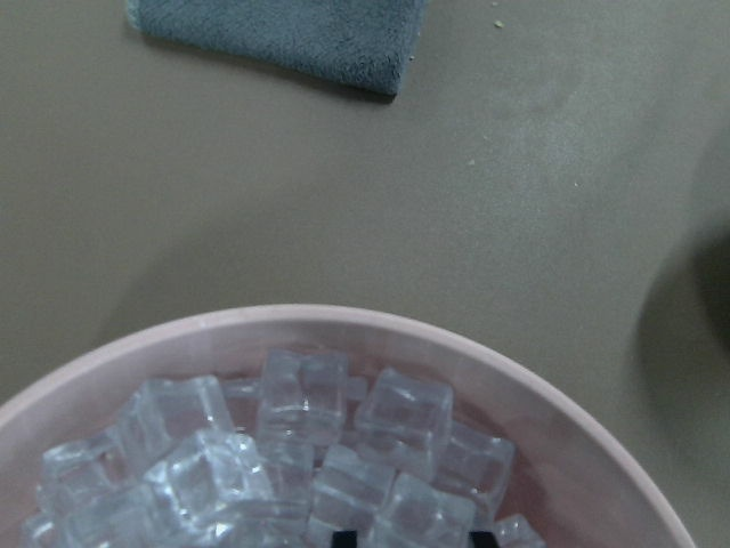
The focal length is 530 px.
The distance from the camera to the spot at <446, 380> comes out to 15 centimetres.
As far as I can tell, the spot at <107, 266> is 22 centimetres from the camera.
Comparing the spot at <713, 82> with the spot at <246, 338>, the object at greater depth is the spot at <713, 82>.
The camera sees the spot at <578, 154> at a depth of 24 centimetres.
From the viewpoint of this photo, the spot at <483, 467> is 16 centimetres away.
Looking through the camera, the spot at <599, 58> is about 24 centimetres away.
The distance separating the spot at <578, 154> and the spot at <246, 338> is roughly 17 centimetres.
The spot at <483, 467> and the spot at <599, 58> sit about 19 centimetres from each other.
